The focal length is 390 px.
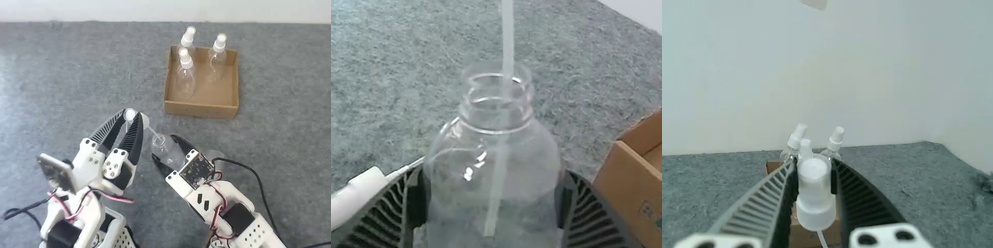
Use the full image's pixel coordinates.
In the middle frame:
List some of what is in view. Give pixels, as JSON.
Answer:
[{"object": "clear bottle", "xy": [490, 177]}]

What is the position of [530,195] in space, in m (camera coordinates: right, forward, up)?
(0.010, 0.117, -0.021)

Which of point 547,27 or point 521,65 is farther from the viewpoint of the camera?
point 547,27

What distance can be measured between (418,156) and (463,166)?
0.518 feet

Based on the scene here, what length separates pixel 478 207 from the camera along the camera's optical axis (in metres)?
0.117

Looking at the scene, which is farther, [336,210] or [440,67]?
[440,67]

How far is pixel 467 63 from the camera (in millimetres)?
353

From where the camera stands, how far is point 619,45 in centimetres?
43.5

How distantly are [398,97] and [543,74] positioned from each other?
5.46 inches

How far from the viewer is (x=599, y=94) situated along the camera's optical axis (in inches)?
14.14

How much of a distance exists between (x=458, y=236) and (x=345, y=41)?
27.2 cm

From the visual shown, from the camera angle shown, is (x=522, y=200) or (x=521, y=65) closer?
(x=522, y=200)

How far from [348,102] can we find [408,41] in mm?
98

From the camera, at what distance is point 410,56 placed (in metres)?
0.344

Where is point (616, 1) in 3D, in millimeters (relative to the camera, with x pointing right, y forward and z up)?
(157, 497, 160)

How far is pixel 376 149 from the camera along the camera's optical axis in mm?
262

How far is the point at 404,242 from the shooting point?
9.7 centimetres

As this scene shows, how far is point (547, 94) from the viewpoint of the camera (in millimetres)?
342
